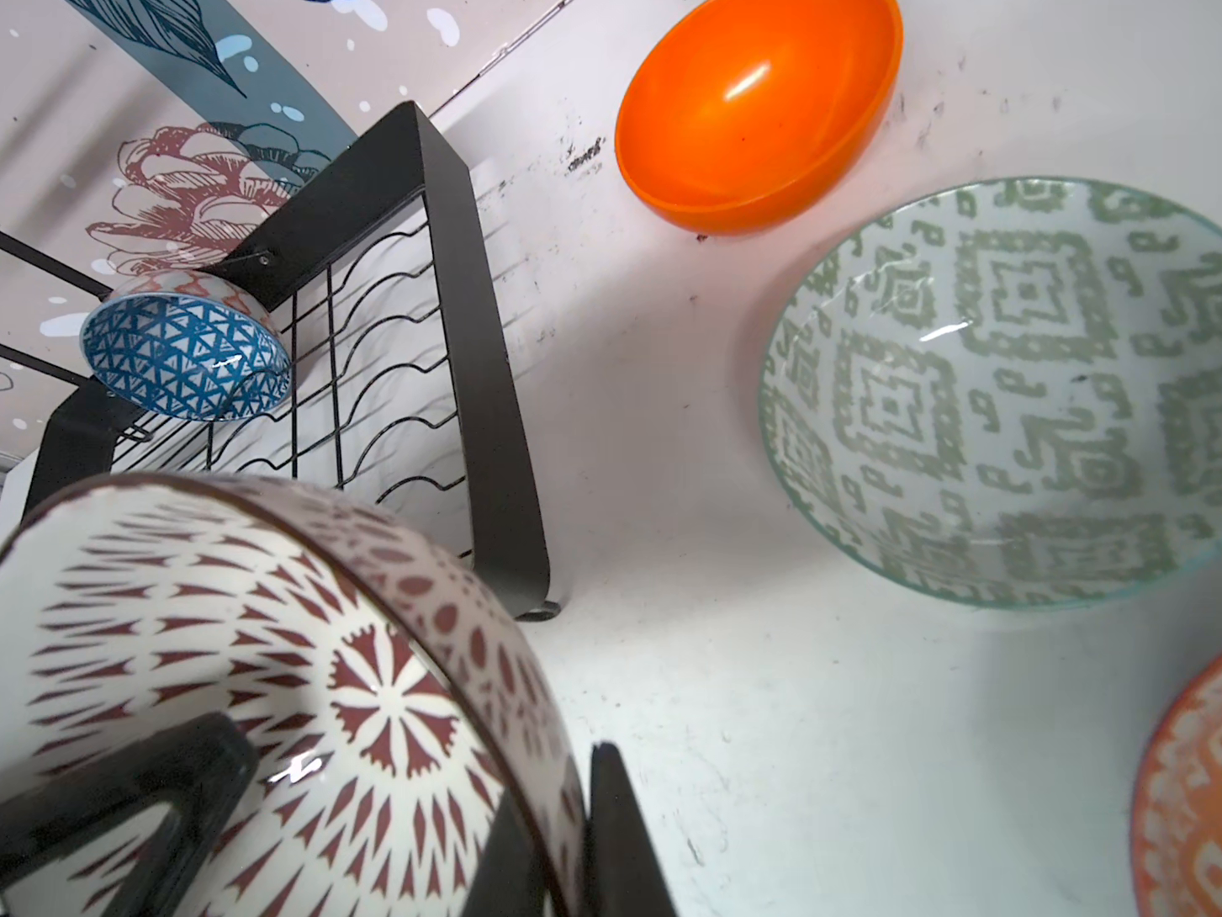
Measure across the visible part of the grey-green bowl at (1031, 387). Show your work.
Actual size ≈ 11.6 cm
Opposite edges: (1035, 177), (1035, 607)
Size in the image = 607 - 177 = 430 px
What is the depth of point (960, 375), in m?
0.20
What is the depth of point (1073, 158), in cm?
21.3
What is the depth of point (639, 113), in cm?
26.2
